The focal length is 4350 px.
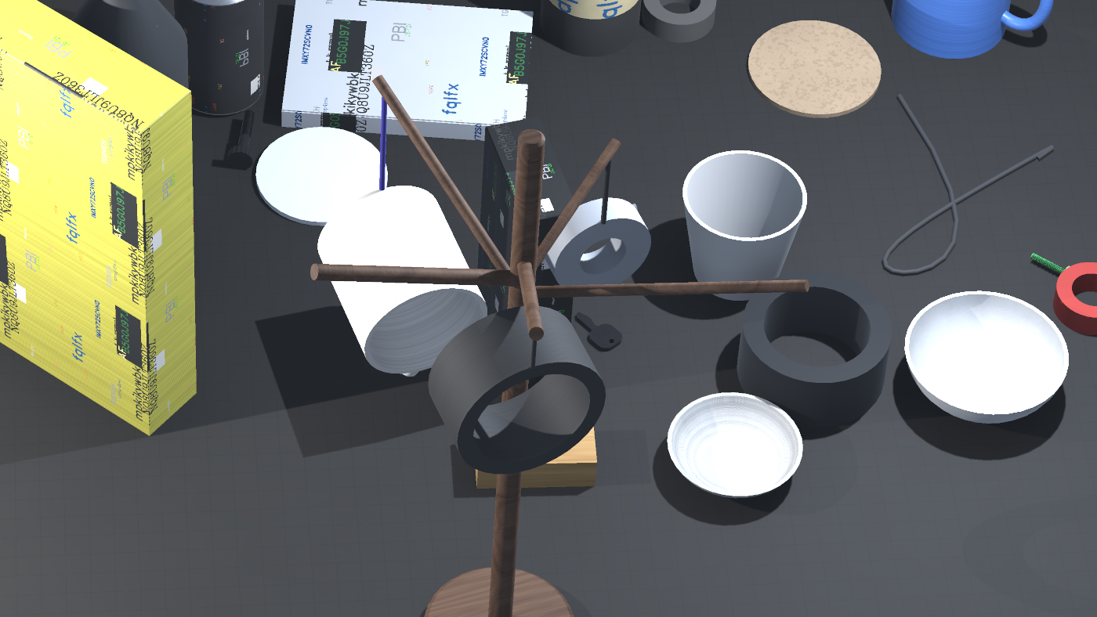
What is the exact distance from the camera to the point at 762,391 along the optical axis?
306.7 centimetres

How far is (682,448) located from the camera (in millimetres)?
3039

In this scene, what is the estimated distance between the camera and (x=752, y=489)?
9.917 ft

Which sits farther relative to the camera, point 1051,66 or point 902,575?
point 1051,66

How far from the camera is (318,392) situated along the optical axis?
3.07 metres

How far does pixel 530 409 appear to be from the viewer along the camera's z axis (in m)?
2.67

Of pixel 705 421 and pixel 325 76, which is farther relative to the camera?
pixel 325 76

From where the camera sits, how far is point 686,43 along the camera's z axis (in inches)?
130.88

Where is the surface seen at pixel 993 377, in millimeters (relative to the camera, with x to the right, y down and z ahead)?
(317, 49, 3106)

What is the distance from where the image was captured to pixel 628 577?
2.97 metres

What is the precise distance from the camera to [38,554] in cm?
296.1

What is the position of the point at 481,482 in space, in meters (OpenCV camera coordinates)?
(-0.046, 0.121, 3.015)

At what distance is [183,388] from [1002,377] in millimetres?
582

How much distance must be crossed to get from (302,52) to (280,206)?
0.15 metres

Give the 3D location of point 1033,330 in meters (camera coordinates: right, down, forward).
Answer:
(0.346, 0.015, 3.111)

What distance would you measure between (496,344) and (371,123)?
666mm

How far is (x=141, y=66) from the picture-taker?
2.85 m

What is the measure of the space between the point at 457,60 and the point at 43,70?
19.88 inches

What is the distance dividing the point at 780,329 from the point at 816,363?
3.6 centimetres

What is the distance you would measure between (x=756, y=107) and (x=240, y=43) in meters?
0.40
